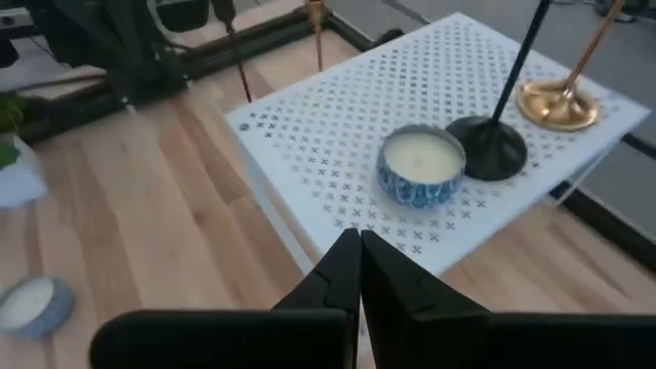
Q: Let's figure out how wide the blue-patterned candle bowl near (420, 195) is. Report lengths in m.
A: 0.058 m
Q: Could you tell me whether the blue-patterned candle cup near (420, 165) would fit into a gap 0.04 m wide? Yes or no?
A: No
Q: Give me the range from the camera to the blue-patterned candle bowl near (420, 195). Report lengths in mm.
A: 224 mm
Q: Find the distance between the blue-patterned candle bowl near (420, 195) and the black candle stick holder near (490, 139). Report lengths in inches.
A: 3.2 in
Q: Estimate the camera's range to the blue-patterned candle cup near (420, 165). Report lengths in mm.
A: 229 mm
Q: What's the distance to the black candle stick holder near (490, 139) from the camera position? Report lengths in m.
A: 0.257 m
